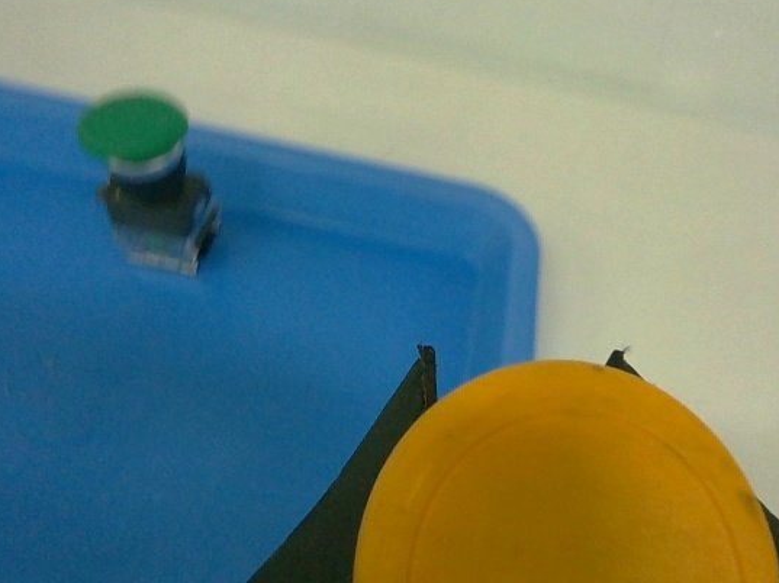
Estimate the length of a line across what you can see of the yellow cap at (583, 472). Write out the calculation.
True span ≈ 4.0 cm
Opposite edges: (382, 472), (740, 472)
Span in the image = 740 - 382 = 358 px
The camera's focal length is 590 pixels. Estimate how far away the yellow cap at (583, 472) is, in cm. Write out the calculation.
Depth = focal length · true span / span in the image = 590 · 4.0 / 358 = 6.6 cm
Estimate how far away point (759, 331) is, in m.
0.32
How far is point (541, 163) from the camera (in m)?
0.37
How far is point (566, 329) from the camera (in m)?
0.29
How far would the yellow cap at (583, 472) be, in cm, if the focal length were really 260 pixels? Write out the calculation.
Depth = focal length · true span / span in the image = 260 · 4.0 / 358 = 2.9 cm
